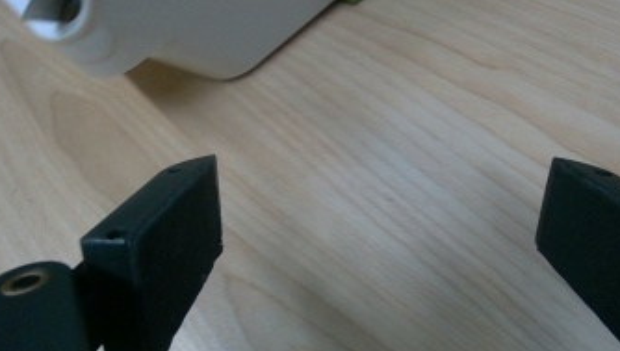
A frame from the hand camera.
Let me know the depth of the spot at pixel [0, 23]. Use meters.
Close to 0.225 meters.
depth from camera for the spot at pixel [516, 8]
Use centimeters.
Depth: 17.2 centimeters.
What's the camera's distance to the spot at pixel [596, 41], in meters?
The spot at pixel [596, 41] sits about 0.156 meters away.
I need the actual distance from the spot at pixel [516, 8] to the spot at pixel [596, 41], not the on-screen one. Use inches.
I get 1.4 inches.
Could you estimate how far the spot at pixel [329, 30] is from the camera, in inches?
Approximately 7.2 inches.
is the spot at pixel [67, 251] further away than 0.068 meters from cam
yes
